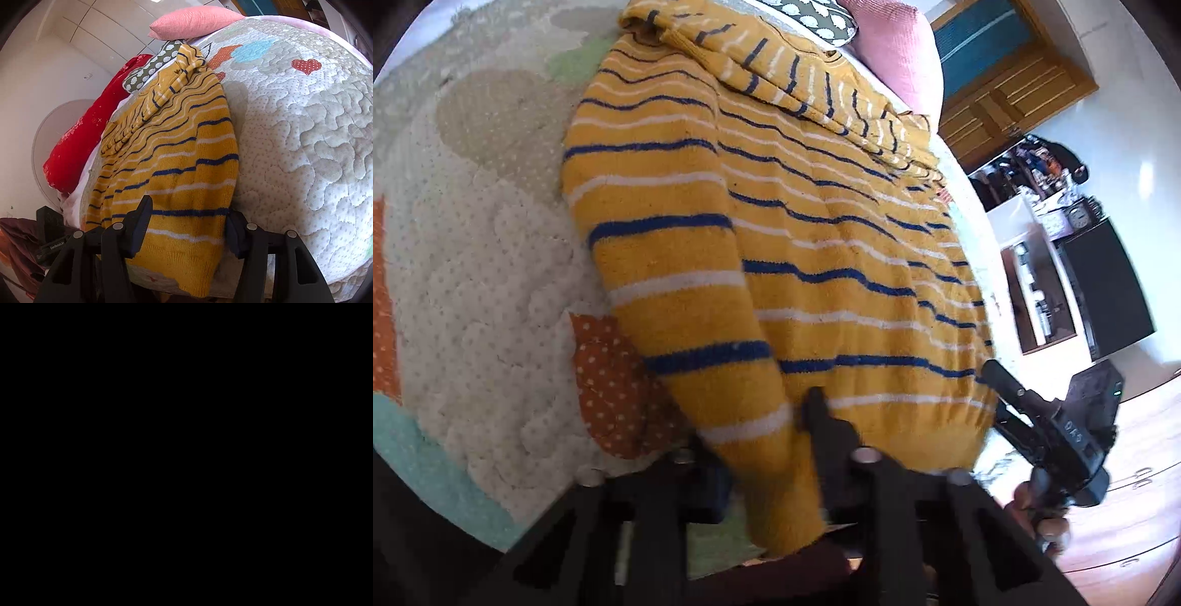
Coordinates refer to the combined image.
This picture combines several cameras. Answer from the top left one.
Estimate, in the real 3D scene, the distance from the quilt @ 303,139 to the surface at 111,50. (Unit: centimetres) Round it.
263 cm.
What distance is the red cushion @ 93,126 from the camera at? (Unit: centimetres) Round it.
72 cm.
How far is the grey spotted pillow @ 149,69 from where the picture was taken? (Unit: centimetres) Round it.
61 cm.
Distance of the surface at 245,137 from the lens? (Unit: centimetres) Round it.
12 cm.
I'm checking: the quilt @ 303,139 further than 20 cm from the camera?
Nope.
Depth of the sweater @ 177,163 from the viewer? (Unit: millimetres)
138 mm.
